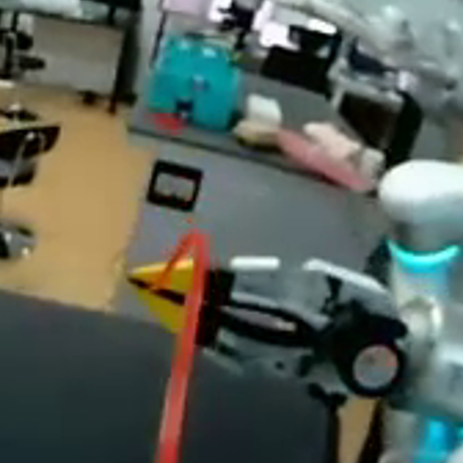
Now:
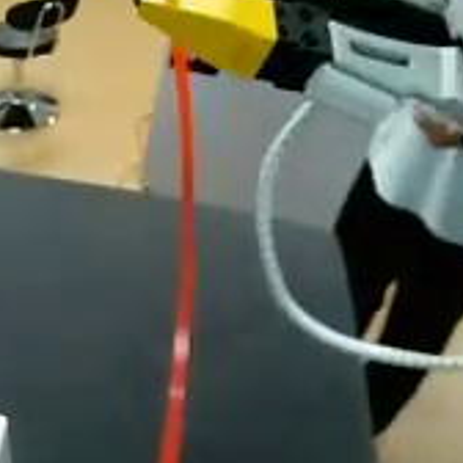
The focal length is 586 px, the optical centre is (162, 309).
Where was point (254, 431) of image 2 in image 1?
out of view
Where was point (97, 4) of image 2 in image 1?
[75, 138]
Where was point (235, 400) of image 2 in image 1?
out of view
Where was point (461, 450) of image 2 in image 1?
out of view
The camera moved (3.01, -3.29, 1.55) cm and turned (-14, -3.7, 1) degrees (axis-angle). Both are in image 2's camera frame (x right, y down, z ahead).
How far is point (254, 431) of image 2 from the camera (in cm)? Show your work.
In image 1: out of view, so can't triangulate
Depth ≈ 63.2 cm
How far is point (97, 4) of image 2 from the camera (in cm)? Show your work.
In image 1: (75, 138)
Lens distortion: too large to triangulate
Depth ≈ 344.4 cm
